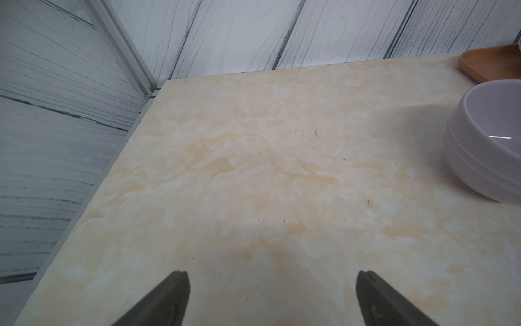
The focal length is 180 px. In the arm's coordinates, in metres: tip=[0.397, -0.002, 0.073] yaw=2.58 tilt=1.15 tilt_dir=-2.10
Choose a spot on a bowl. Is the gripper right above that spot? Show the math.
Bowl: pixel (482, 141)
Spot straight below the gripper: (273, 294)
Offset right in the image: about 0.163 m
Offset up in the image: about 0.083 m
Image right, in the arm's axes = (cos(yaw), sin(yaw)) = (cos(2.58), sin(2.58)) = (-0.846, 0.533)
Image up, in the arm's axes = (-sin(yaw), cos(yaw)) = (-0.533, -0.846)
Move = offset right * image right + offset up * image up = 0.163 * (-0.846, 0.533) + 0.083 * (-0.533, -0.846) = (-0.182, 0.017) m
New position = tip + move = (0.397, -0.002) + (-0.182, 0.017) = (0.215, 0.015) m
Distance to move = sqrt((-0.182)^2 + 0.017^2) = 0.183 m
Lined up (within 0.02 m)? 0.183 >= 0.02, so no
